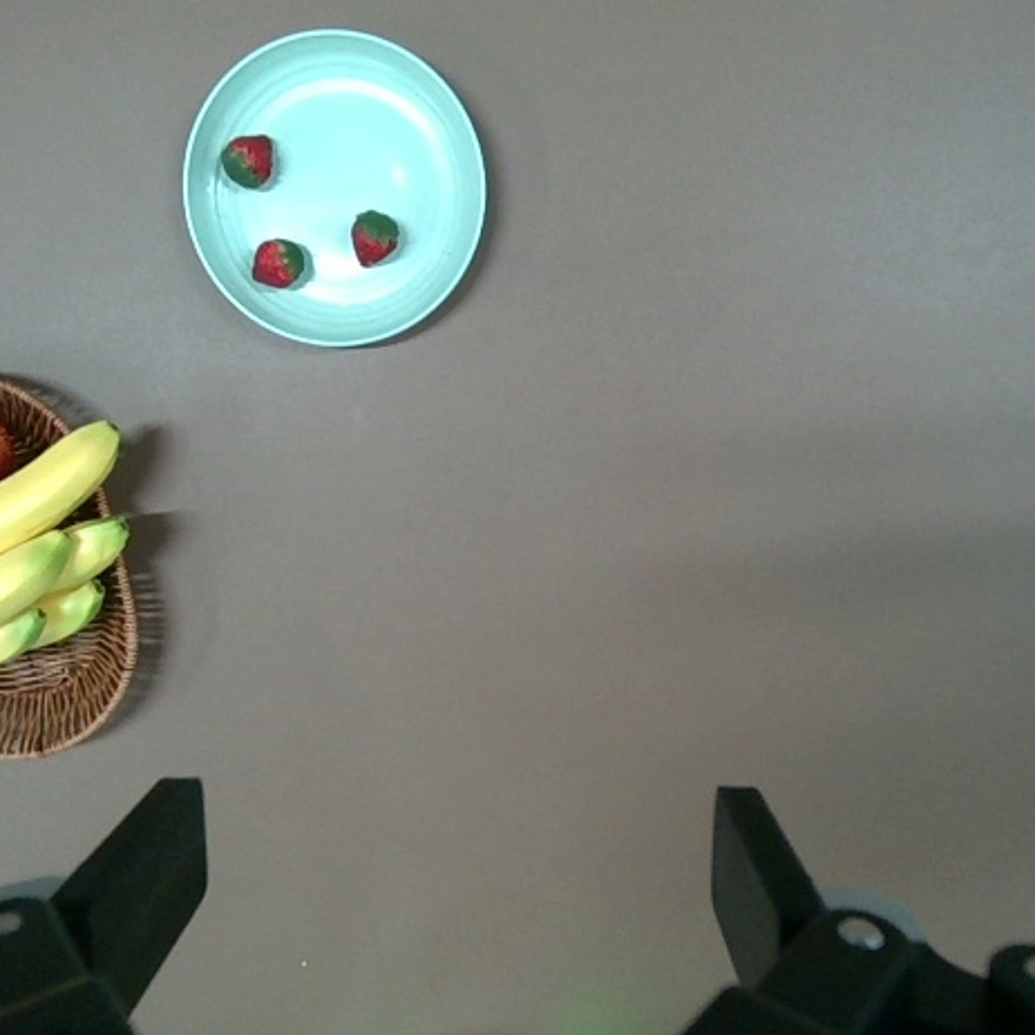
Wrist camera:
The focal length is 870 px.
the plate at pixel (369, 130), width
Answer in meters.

About 0.20 meters, judging by the image.

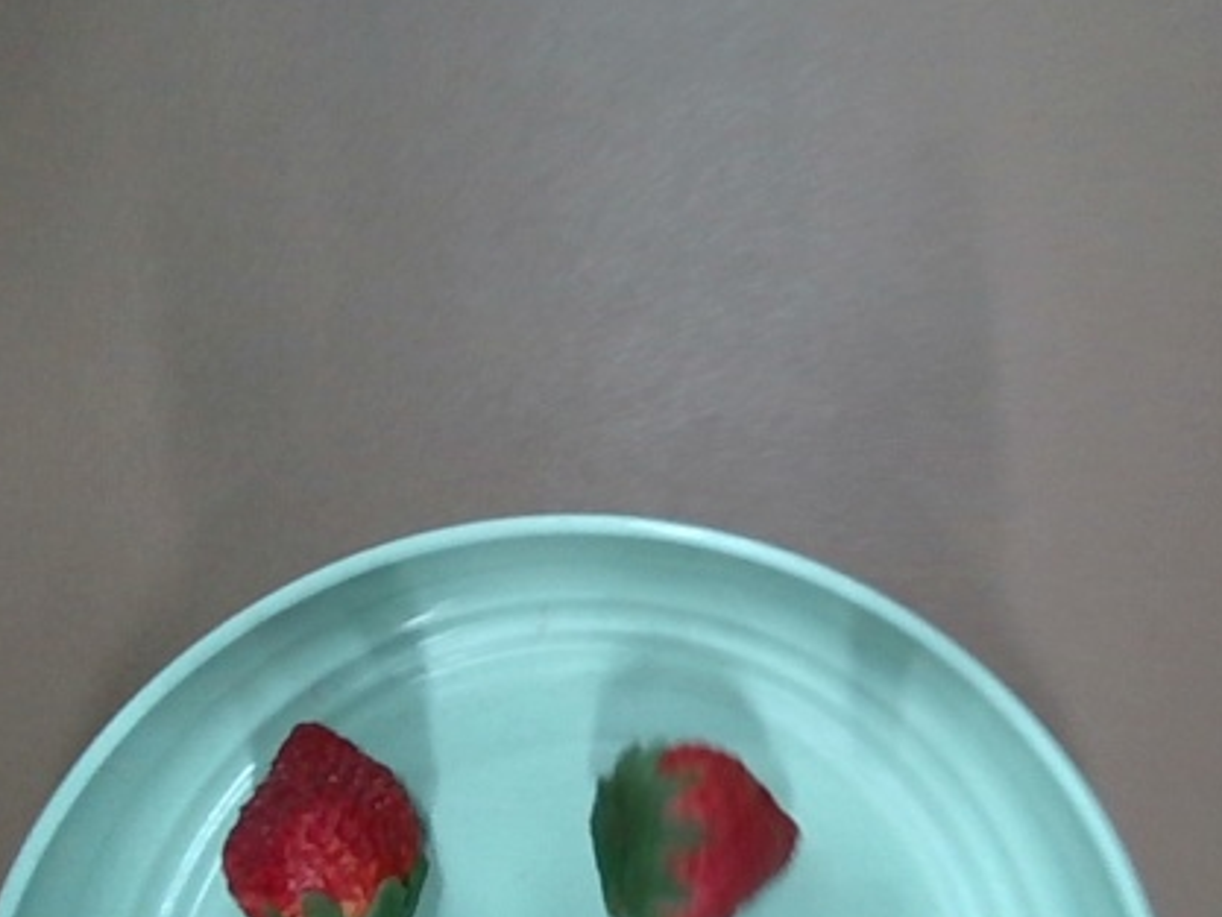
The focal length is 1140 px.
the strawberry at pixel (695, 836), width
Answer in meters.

About 0.03 meters, judging by the image.

